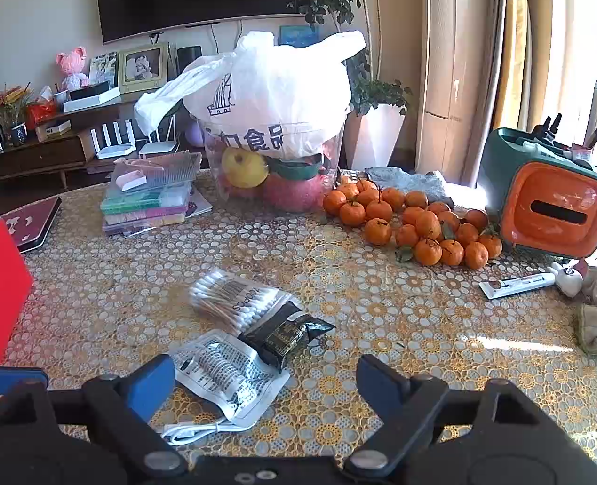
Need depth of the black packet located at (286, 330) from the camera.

29.2 centimetres.

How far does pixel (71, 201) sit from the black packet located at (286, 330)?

54.4 centimetres.

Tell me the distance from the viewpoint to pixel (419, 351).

30.6 centimetres.

